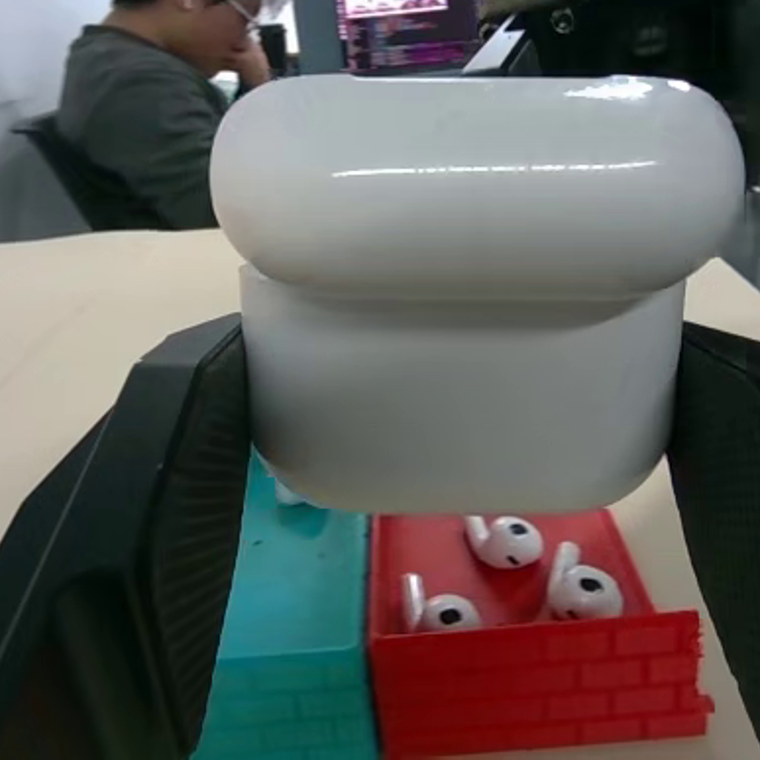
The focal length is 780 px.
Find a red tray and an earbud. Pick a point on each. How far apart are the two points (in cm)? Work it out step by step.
Red tray: pixel (525, 682), depth ≈ 17.5 cm
Earbud: pixel (507, 544), depth ≈ 24.7 cm
Gap in the image plane ≈ 1.0 cm
Depth gap = 24.7 - 17.5 = 7.2 cm
Straight-line distance = √(gap in the image plane² + depth gap²) = √(1.0² + 7.2²) = 7.3 cm
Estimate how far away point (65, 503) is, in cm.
6.4
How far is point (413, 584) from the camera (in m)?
0.234
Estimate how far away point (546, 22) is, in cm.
17.0
